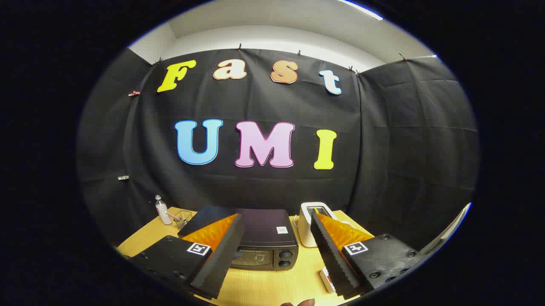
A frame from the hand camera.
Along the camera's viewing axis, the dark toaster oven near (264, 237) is 0.301 meters out.
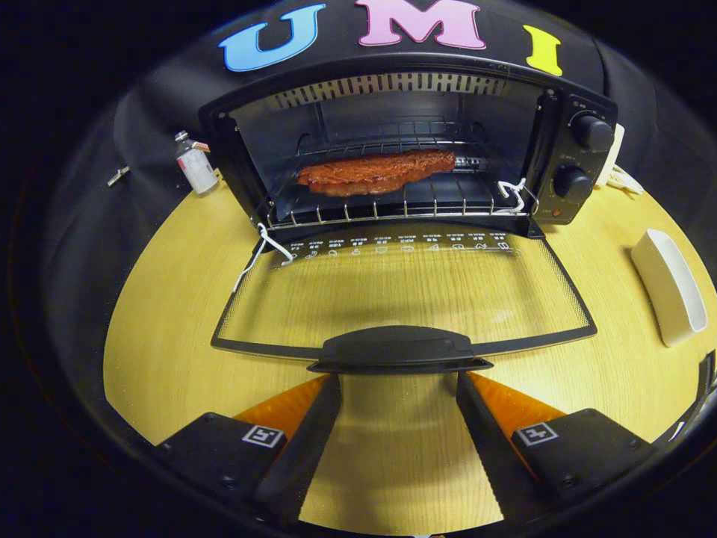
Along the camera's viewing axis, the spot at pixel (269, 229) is 0.225 meters out.
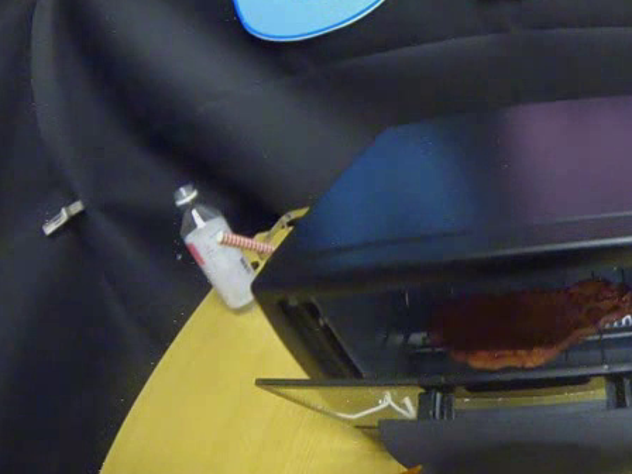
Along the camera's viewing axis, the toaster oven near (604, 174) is 0.187 meters out.
